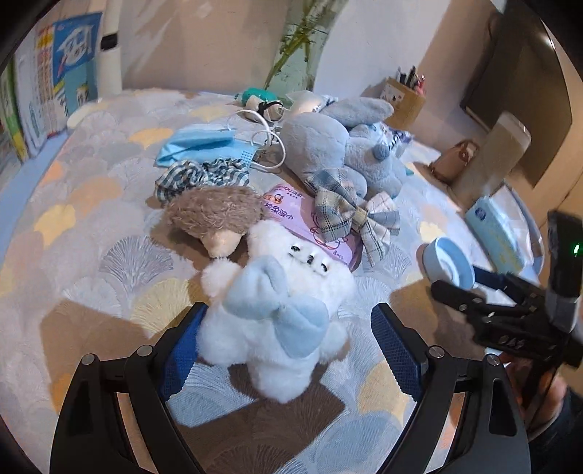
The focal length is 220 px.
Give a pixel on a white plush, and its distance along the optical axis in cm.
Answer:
[277,310], 9.4 cm

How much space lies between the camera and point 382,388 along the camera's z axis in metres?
0.113

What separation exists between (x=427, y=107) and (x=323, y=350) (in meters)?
0.623

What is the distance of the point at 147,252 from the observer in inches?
5.01

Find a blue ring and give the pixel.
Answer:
[448,263]

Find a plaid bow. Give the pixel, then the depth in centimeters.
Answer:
(350, 215), 14.4 centimeters

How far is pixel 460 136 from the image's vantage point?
499 mm

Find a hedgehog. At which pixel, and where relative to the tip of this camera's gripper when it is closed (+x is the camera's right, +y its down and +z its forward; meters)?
(215, 215), offset (-0.039, -0.050, -0.015)

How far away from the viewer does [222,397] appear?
0.304 feet

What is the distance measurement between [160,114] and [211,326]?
29.2 centimetres

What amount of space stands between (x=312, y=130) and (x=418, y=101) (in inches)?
13.11

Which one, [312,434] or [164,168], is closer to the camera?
[312,434]

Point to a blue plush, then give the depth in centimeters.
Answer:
(328,153), 18.3 centimeters

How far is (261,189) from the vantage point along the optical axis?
0.623 feet

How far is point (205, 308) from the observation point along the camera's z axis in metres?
0.104

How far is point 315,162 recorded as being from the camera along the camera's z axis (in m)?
0.184

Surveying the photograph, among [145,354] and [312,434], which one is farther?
[312,434]

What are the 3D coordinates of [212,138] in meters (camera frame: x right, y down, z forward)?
(-0.072, -0.098, 0.186)

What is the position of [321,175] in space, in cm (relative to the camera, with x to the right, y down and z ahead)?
(2.4, -5.0, 16.0)

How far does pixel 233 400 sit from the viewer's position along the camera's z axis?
93 millimetres

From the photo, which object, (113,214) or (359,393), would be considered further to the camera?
(113,214)

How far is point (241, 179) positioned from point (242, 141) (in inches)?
3.33
